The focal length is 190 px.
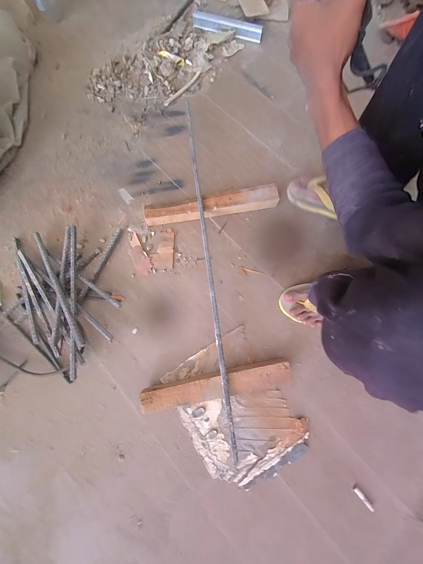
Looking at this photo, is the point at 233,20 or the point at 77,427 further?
the point at 233,20

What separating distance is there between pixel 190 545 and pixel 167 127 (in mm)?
1064

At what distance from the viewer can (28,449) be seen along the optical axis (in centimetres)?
42.4

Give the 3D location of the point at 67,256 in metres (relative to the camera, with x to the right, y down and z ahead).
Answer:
(-0.357, -0.063, 0.478)

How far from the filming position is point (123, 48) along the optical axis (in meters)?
0.72

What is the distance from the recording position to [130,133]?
619mm

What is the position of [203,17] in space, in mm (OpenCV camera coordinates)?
(-30, -993, 724)

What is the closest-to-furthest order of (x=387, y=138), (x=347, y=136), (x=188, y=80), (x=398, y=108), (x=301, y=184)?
(x=347, y=136) → (x=398, y=108) → (x=387, y=138) → (x=301, y=184) → (x=188, y=80)

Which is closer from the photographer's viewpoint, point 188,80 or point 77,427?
point 77,427

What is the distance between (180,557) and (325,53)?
856 millimetres

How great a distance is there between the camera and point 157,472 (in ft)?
1.34

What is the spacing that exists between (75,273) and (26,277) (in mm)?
118

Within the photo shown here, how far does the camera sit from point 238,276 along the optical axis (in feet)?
1.66

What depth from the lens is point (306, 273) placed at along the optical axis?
0.50 meters

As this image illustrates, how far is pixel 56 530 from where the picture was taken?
1.284 ft

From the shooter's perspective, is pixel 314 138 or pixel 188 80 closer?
pixel 314 138

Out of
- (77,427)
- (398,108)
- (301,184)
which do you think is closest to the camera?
(398,108)

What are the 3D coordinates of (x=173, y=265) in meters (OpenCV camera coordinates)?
(-0.101, -0.045, 0.512)

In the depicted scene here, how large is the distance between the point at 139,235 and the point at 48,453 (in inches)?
21.25

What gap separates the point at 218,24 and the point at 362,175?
3.208 ft

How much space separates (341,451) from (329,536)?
0.471 ft

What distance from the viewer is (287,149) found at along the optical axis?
0.60 m

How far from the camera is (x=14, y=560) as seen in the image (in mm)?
387
